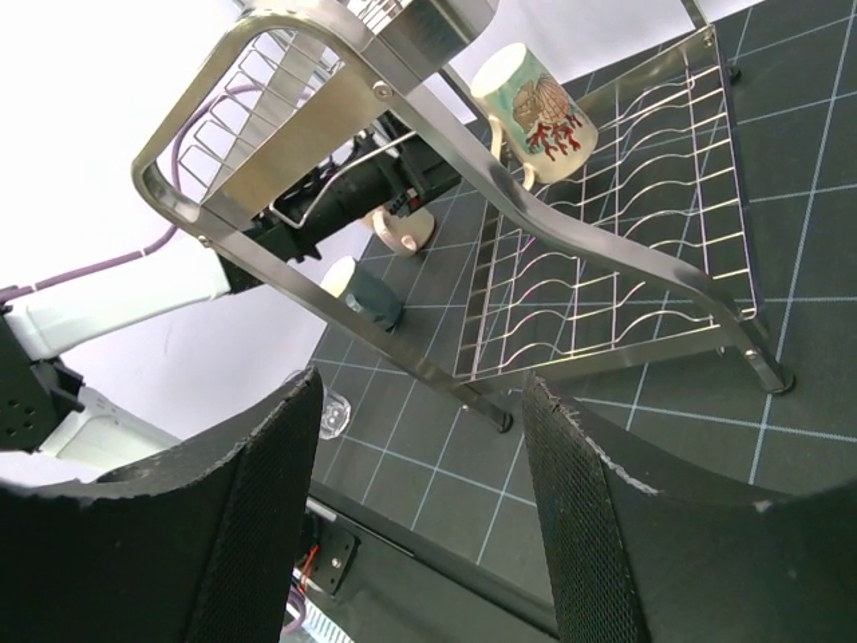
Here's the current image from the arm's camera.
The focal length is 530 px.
Compute the depth of the dish rack seen at (301,74) in camera coordinates. Use inches. 18.5 in
What's the left-right separation from the fingertips to the dish rack seen at (301,74)? Use inches. 4.5 in left
